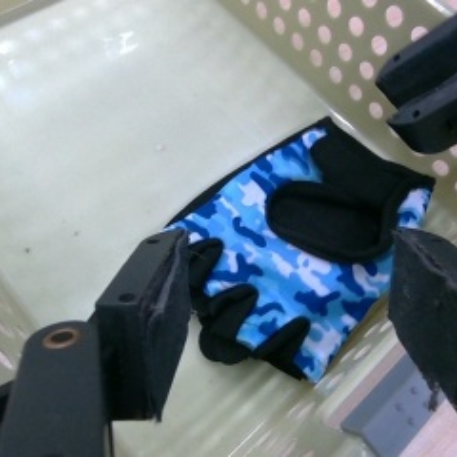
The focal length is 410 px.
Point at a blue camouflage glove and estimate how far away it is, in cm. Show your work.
Position in the image: (290, 223)
Opposite edges: (218, 361), (347, 136)
Size in the image = sqrt((347 - 218)^2 + (361 - 136)^2) = 259 px
Real size ≈ 11.9 cm
Depth = focal length * real size / size in the image = 410 * 11.9 / 259 = 18.8 cm
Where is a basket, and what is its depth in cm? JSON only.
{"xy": [56, 115], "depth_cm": 22.0}
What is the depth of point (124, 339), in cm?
6.9
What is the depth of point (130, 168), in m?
0.213
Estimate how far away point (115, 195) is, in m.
0.207
